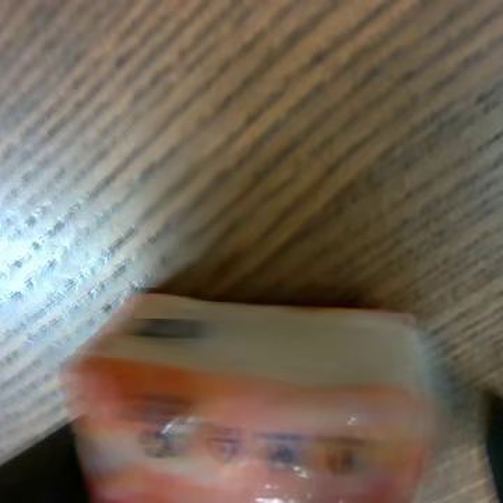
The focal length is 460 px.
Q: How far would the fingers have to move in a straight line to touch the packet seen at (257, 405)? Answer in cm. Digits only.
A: 3.2
